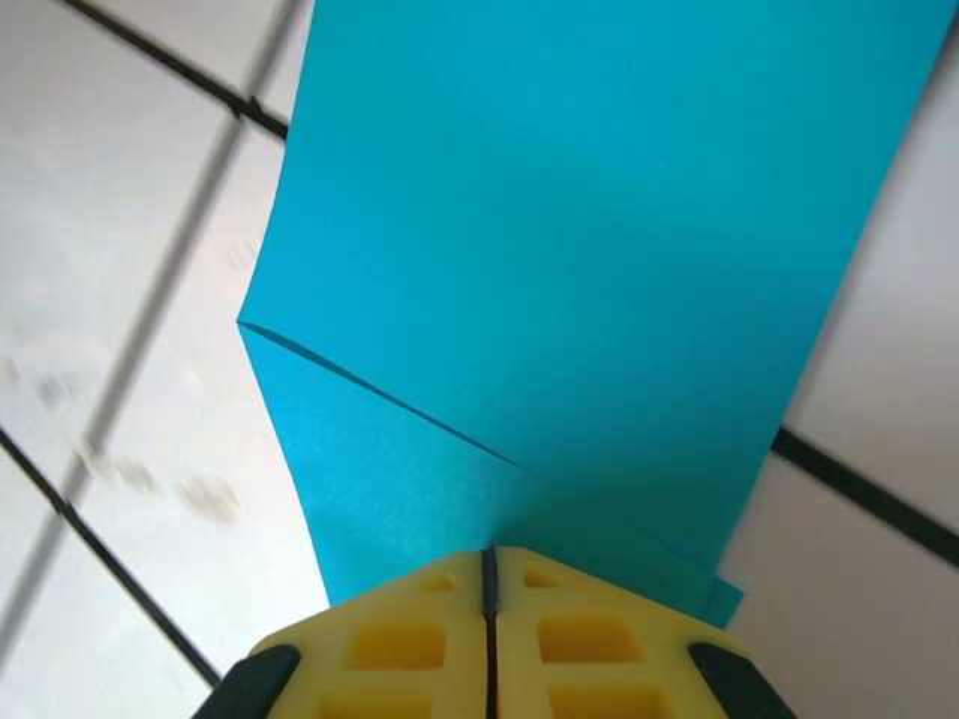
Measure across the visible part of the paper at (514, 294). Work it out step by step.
Real size ~ 9.7 cm
Edge pixels: (251, 281), (827, 311)
Size in the image = sqrt((827 - 251)**2 + (311 - 281)**2) = 577 px
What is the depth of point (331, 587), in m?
0.11
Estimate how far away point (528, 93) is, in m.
0.09
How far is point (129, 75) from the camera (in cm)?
12.8
